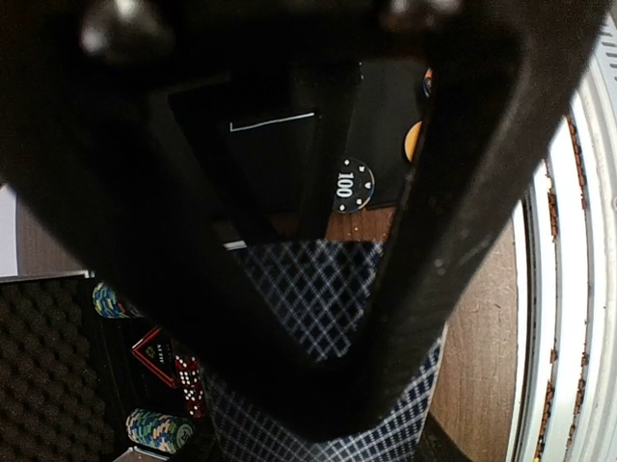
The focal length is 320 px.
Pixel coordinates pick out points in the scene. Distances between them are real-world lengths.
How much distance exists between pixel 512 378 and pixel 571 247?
107 mm

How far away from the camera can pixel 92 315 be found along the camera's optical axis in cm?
26.5

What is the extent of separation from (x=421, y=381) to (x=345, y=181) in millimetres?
170

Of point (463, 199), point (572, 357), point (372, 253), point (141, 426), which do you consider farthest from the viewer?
point (141, 426)

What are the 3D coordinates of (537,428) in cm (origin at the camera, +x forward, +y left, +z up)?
(19.0, -17.8, -15.2)

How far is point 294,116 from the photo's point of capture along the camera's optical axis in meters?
0.24

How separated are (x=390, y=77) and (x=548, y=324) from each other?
0.22m

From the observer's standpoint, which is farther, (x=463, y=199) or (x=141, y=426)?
(x=141, y=426)

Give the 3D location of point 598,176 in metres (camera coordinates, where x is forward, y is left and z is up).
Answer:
(0.178, -0.211, 0.048)

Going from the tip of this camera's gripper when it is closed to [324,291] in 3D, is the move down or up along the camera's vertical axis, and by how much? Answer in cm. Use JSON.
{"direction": "up", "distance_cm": 4.3}

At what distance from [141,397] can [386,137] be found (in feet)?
1.12

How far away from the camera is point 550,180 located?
0.19 m

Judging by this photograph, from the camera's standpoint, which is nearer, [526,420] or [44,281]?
[526,420]

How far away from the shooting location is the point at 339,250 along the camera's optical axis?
59mm

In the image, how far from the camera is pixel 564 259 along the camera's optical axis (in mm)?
189

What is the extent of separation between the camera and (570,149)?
0.609 ft

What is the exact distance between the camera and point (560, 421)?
0.603 feet

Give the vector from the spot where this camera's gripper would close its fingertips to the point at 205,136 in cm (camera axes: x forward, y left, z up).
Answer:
(0.1, 3.6, 8.5)

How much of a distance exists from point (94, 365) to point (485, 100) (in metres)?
0.37

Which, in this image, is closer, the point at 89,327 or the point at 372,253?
the point at 372,253

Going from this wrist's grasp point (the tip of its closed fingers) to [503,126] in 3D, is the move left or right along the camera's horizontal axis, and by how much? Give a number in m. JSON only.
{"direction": "right", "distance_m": 0.018}

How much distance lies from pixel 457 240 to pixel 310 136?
8.68 inches

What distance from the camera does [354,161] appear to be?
21.7cm

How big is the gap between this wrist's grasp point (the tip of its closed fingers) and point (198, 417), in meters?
0.22

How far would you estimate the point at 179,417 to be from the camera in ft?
0.86

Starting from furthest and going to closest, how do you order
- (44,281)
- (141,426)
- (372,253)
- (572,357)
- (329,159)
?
(141,426) > (44,281) > (572,357) > (329,159) > (372,253)

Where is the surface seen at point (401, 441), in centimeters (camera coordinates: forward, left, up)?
(6.4, -2.0, -4.7)
